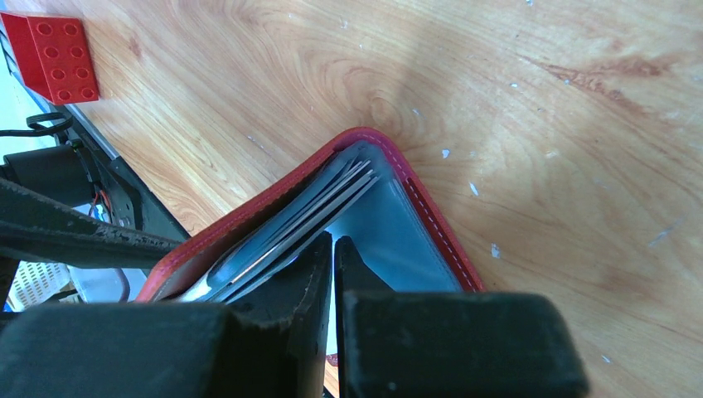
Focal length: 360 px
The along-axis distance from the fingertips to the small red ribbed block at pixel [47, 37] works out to 18 centimetres.
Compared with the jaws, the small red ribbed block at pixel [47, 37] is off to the left.
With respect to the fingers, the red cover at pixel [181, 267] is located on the left.
